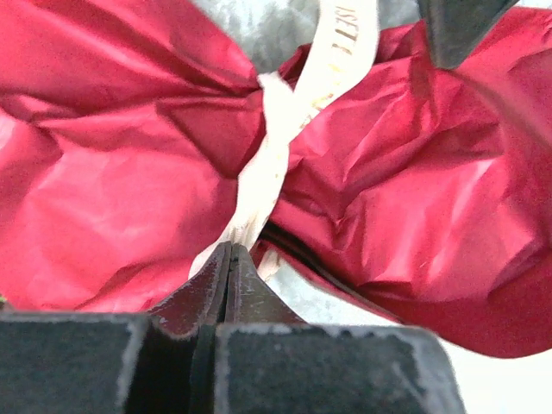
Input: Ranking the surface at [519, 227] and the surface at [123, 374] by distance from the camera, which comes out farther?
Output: The surface at [519, 227]
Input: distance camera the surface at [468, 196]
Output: About 15.0 centimetres
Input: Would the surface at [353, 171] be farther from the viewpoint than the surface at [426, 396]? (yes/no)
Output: Yes
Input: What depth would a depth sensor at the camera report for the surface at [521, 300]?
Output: About 13.6 centimetres
